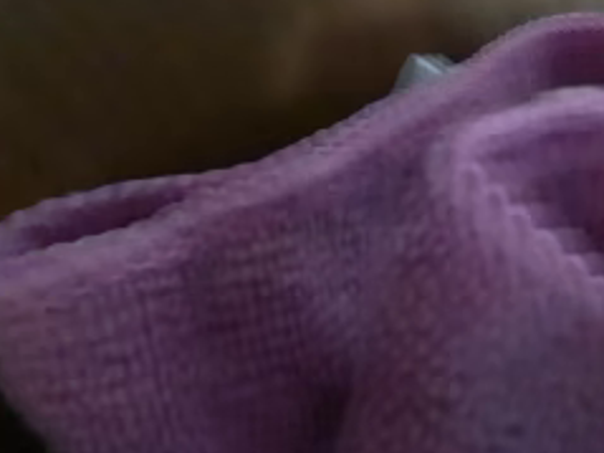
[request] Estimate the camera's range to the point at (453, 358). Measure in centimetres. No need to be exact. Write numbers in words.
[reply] Seven centimetres
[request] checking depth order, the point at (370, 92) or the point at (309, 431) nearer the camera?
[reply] The point at (309, 431)
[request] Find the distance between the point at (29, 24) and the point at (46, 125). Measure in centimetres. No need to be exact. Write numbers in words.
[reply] One centimetre
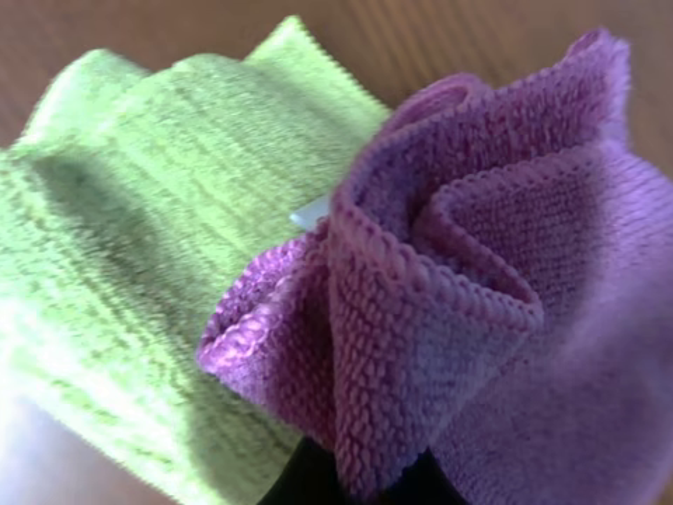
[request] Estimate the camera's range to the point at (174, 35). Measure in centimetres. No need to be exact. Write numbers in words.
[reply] Nineteen centimetres
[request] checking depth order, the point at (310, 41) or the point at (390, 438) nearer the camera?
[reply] The point at (390, 438)
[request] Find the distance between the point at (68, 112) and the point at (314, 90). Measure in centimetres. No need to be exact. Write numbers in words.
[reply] Nine centimetres
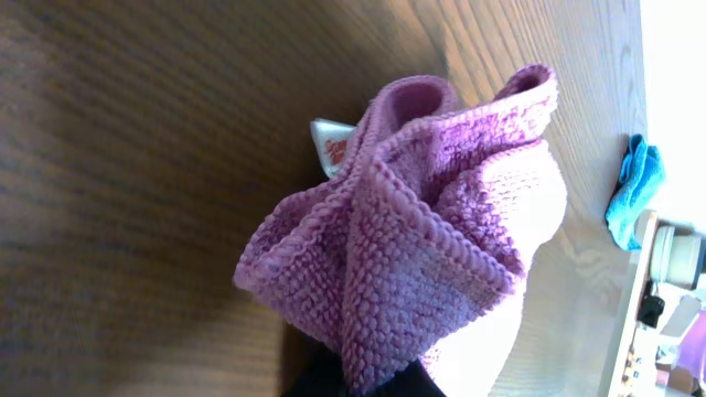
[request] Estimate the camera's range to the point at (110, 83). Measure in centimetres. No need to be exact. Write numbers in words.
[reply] Eight centimetres
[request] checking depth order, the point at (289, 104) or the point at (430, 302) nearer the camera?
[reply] The point at (430, 302)
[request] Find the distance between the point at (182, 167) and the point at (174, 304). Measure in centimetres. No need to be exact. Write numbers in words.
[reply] Four centimetres
